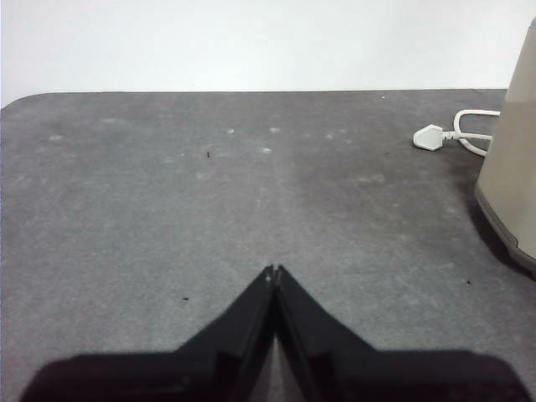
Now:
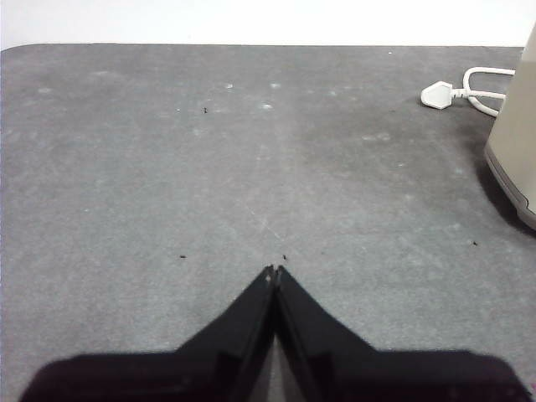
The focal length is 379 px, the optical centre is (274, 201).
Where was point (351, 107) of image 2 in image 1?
[347, 150]
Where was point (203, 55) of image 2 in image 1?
[206, 102]
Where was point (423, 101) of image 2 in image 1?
[415, 143]
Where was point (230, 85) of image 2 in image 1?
[232, 130]
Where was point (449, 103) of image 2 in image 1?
[440, 145]
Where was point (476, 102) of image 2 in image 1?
[466, 143]
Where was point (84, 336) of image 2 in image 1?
hidden
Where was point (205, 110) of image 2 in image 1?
[208, 155]
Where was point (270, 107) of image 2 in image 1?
[269, 151]
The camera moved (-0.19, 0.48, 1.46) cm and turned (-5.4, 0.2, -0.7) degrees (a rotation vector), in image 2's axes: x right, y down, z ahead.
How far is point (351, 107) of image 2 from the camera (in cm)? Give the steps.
Same point in image 1: (347, 150)
Lens distortion: small
With the camera's turn undone = (347, 150) rotated by (5.4, -0.2, 0.7) degrees = (348, 114)
Disparity in y = 114 - 107 = 7 px, too small to triangulate
Depth by eye: about 48.5 cm
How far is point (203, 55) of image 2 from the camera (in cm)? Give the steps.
Same point in image 1: (206, 102)
Lens distortion: small
With the camera's turn undone = (206, 102) rotated by (5.4, -0.2, 0.7) degrees = (204, 62)
Disparity in y = 62 - 55 = 7 px, too small to triangulate
Depth by eye: about 63.0 cm
